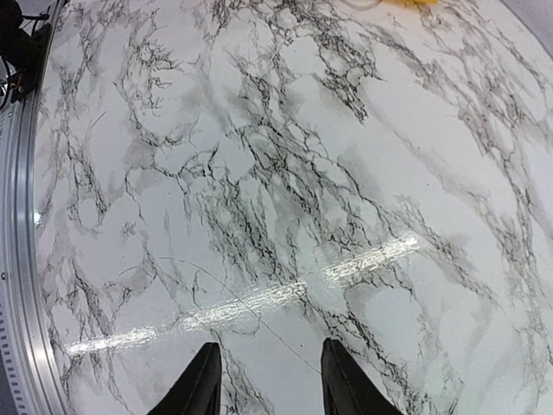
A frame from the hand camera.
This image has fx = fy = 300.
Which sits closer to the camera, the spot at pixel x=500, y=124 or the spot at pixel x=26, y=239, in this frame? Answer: The spot at pixel x=500, y=124.
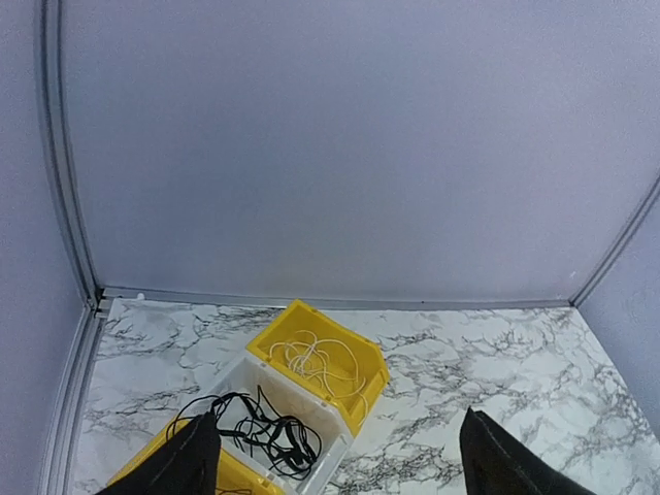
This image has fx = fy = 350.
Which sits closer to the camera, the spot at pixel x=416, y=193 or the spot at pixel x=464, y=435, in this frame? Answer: The spot at pixel x=464, y=435.
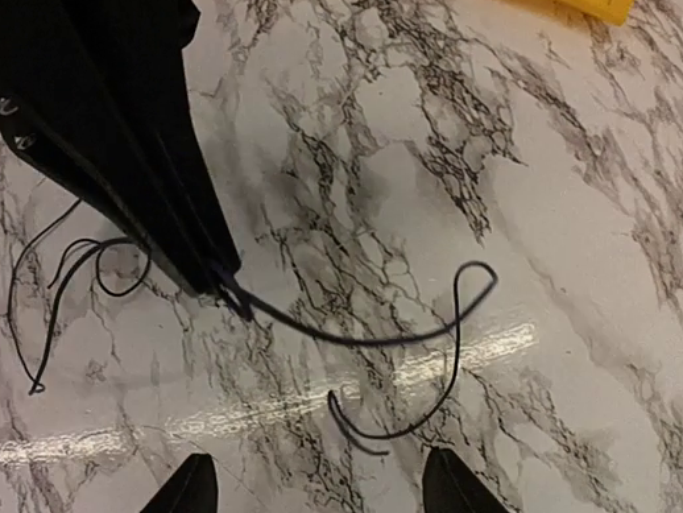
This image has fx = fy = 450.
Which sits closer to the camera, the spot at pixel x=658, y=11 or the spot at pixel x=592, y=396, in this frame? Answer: The spot at pixel x=592, y=396.
